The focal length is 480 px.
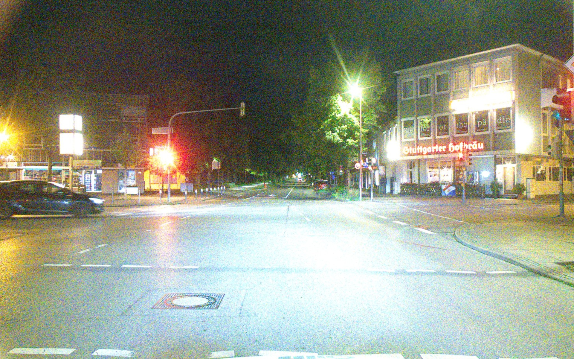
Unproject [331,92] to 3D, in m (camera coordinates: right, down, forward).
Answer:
(3.55, -7.07, 42.47)

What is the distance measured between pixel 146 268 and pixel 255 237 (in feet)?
15.7

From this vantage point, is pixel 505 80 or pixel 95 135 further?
pixel 95 135

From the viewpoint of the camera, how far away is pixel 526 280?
24.9ft

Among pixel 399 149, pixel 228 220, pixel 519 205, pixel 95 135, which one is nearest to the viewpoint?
pixel 228 220

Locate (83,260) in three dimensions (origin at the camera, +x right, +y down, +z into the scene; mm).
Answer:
(-3870, 1480, 8977)

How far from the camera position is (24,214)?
61.1 feet

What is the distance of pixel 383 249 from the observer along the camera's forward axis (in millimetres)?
10886

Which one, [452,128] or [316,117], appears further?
[316,117]

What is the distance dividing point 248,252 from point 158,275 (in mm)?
2757

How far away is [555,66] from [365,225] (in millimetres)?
29215

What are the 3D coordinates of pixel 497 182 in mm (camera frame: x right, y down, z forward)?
(15584, 388, 36616)

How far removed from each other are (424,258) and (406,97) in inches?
1303

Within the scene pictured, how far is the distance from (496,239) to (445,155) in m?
26.5

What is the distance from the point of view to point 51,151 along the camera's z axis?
145ft

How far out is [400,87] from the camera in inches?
1607

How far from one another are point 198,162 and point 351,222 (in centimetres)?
4322

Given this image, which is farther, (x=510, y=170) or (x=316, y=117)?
(x=316, y=117)

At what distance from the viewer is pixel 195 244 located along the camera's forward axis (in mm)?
11237

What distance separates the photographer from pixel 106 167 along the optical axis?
5124 centimetres

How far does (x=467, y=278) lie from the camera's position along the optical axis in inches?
305

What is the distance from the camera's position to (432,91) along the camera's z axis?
3846 cm

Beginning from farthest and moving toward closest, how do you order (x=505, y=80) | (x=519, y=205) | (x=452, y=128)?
(x=452, y=128), (x=505, y=80), (x=519, y=205)
